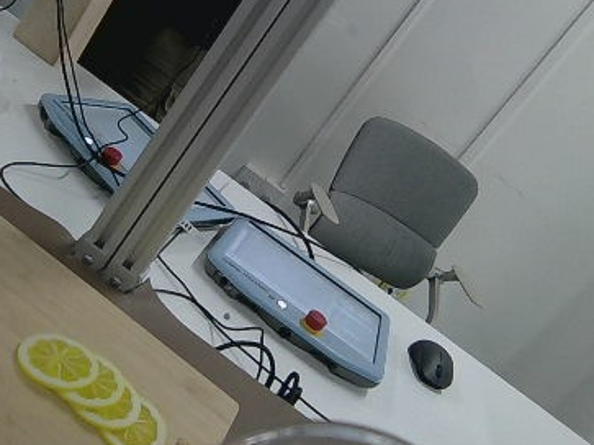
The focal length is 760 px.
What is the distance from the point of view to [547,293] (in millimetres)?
2669

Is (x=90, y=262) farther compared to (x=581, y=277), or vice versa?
(x=581, y=277)

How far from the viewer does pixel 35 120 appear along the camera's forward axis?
1093 millimetres

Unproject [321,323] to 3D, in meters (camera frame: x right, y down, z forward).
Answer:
(0.032, 0.135, 1.032)

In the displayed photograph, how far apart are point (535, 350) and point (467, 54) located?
1068 mm

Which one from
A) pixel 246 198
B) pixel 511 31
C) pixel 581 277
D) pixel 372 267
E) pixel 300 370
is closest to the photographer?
pixel 300 370

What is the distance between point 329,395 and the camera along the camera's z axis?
99.8 cm

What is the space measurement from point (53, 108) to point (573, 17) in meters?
1.811

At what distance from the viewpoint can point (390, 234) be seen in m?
2.222

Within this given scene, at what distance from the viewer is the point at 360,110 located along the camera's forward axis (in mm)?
2549

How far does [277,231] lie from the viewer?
4.186 feet

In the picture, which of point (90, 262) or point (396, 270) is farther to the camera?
point (396, 270)

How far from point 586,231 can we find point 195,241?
1.840 meters

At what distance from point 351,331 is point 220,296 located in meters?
0.215

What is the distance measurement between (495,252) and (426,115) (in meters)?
0.533

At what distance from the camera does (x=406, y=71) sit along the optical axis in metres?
2.487

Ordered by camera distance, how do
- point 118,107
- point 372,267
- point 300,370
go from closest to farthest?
point 300,370
point 118,107
point 372,267

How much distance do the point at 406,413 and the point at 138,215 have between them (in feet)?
1.947

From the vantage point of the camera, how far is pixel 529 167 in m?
2.533

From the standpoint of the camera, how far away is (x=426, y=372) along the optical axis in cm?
121.0

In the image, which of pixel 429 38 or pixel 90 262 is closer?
pixel 90 262

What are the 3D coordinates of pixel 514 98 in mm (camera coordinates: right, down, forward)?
(694, -397, 2460)

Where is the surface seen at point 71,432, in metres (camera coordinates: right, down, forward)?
(-0.151, 0.141, 0.504)
